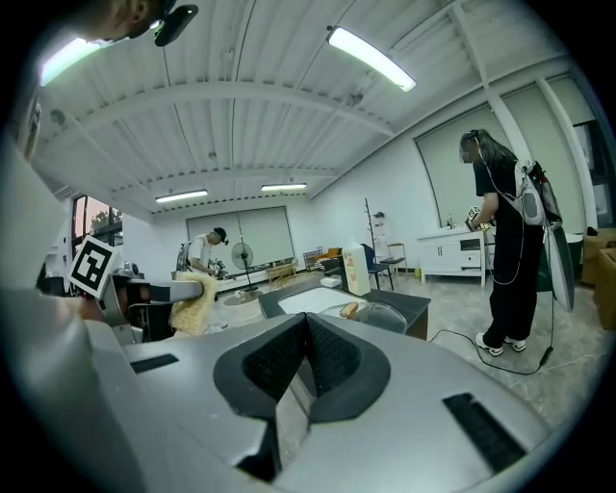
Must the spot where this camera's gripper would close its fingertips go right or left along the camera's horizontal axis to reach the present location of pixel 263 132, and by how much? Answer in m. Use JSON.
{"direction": "left", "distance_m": 0.701}

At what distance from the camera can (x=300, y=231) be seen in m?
5.301

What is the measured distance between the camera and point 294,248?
17.083 feet

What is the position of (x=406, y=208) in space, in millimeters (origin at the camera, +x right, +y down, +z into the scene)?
(2002, -705, 2561)

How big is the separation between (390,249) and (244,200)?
4556 millimetres

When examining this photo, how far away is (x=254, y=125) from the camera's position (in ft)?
5.810

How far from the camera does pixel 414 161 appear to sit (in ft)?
7.262

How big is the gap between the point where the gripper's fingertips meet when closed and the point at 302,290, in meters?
0.826

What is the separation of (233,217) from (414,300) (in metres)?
5.129

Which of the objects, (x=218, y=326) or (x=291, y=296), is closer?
(x=291, y=296)

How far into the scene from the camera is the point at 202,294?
180 mm

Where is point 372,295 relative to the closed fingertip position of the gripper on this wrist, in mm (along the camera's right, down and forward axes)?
(294, 172, 477)

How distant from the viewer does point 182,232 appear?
3.830m

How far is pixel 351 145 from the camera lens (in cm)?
278.5

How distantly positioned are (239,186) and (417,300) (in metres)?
4.314

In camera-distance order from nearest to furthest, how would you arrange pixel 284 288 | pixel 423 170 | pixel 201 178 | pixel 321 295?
pixel 321 295
pixel 284 288
pixel 423 170
pixel 201 178

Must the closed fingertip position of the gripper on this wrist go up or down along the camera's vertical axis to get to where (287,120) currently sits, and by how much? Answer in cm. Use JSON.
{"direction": "up", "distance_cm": 193.8}

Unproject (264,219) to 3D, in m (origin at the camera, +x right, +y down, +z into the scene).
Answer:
(-1.501, -0.854, 4.942)

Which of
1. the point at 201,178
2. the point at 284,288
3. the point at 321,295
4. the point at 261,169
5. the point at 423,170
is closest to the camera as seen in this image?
the point at 321,295

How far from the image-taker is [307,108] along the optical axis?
165.8 centimetres

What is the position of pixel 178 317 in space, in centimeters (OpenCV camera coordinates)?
(-17.7, 10.2, 14.9)

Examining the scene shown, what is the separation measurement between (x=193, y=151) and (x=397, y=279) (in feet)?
14.287

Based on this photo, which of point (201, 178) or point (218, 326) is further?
point (201, 178)

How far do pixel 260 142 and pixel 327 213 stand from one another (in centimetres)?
310.5

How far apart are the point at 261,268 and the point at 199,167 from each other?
3.474 meters

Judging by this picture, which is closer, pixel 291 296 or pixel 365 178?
pixel 291 296

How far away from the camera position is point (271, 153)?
260.4 centimetres
